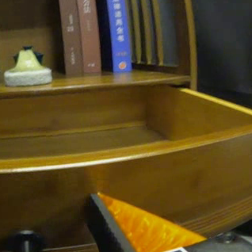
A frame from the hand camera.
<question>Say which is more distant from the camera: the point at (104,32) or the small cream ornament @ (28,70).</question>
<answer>the point at (104,32)</answer>
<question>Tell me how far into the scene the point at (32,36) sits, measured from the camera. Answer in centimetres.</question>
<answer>I'd estimate 60.7 centimetres.</answer>
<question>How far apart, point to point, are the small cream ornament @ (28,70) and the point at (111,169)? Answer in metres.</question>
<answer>0.286 metres or so.</answer>
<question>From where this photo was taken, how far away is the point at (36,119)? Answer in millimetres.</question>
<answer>Its depth is about 422 millimetres.</answer>
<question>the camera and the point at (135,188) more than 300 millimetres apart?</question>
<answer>No</answer>
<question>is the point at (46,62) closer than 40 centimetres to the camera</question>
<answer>No</answer>
